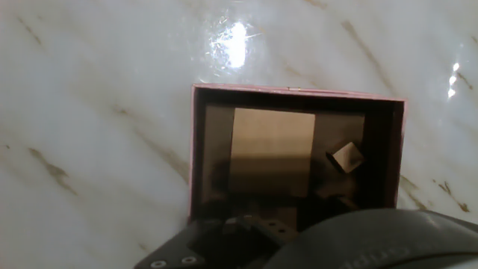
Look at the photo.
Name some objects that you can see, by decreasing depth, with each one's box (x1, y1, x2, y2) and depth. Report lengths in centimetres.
- small wooden cube: [326, 142, 365, 173]; 29.9 cm
- beige square block: [229, 108, 314, 197]; 24.0 cm

